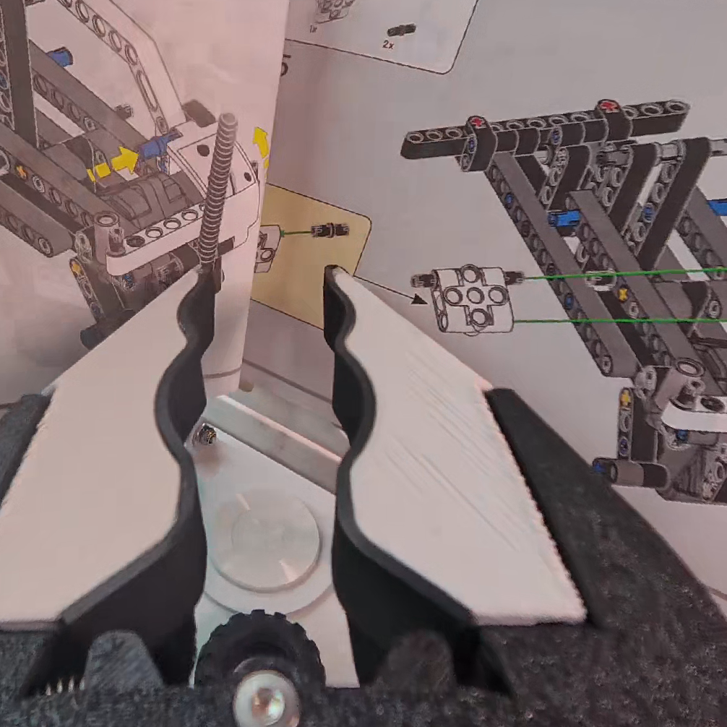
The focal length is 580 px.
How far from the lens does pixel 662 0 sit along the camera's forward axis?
13.7 centimetres

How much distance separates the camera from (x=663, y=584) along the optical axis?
0.243 ft

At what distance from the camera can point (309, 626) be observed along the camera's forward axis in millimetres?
292

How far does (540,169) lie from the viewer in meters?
0.150

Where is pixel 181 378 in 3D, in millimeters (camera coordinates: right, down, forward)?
(-32, 2, 97)

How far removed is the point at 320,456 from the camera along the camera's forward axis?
0.162 m

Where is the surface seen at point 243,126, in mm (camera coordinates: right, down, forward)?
(-34, -64, 149)

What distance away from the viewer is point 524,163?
15.0cm

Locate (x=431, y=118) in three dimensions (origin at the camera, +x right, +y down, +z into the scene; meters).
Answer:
(0.016, -0.065, 0.155)

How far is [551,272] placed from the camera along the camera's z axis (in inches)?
5.98

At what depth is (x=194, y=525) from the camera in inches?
2.92

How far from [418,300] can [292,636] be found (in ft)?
0.578

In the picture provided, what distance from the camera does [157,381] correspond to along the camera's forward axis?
9.2cm
